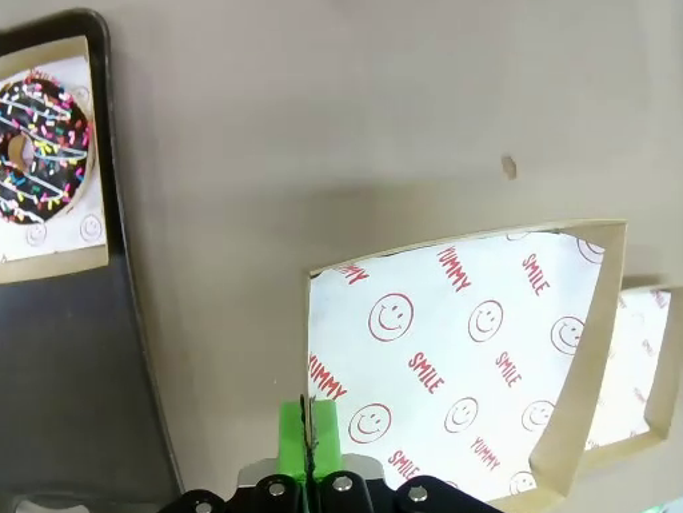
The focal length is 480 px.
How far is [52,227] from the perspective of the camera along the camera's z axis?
11.30 inches

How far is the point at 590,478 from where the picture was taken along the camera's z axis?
14.43 inches

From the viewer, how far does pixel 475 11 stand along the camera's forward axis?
29.2 centimetres

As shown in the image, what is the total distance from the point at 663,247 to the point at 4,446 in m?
0.576

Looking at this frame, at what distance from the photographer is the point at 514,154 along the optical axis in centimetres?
31.1

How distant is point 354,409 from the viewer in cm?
15.8

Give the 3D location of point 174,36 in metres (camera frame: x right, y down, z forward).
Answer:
(-0.108, -0.145, 0.281)

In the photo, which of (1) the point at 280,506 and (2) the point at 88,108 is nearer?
(1) the point at 280,506

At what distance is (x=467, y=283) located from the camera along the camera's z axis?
0.523 feet

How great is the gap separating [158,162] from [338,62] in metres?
0.133

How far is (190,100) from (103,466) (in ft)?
0.935

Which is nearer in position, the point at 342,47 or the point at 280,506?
the point at 280,506

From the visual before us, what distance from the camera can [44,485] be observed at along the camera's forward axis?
32.6 centimetres

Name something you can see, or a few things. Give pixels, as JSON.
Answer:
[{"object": "cardboard box", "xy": [463, 361]}]

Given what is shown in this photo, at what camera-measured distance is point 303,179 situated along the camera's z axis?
304 mm

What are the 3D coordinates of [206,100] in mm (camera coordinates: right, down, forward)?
(-86, -100, 290)

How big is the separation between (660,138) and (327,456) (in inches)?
14.16

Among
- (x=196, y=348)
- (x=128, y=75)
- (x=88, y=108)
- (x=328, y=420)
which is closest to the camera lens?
(x=328, y=420)
